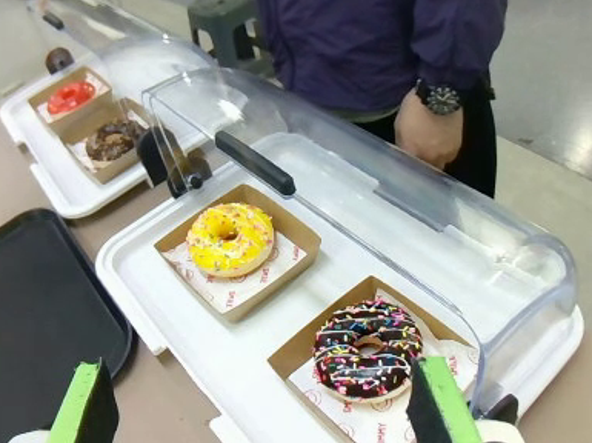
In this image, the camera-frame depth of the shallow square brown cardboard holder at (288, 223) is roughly 60.4 cm.
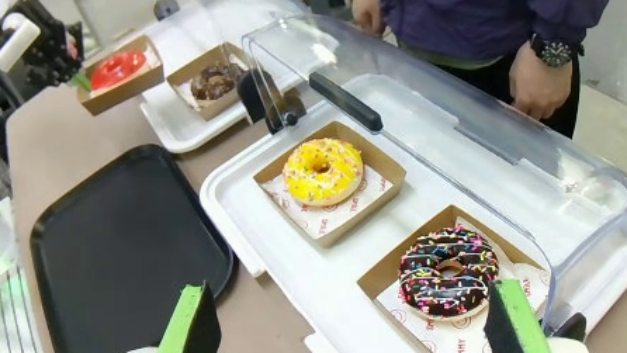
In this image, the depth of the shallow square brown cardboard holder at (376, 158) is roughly 60.5 cm.
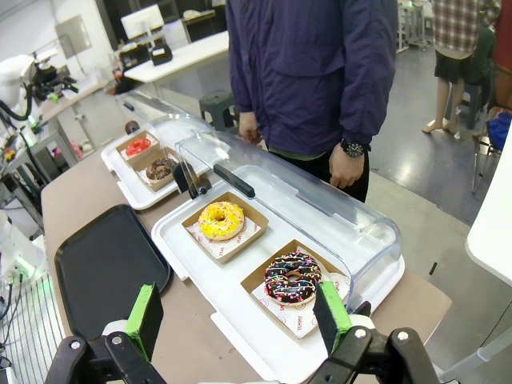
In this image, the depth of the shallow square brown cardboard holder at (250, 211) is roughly 60.9 cm.
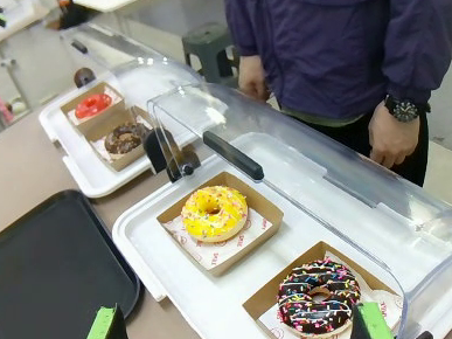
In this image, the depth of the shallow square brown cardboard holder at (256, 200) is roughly 60.9 cm.
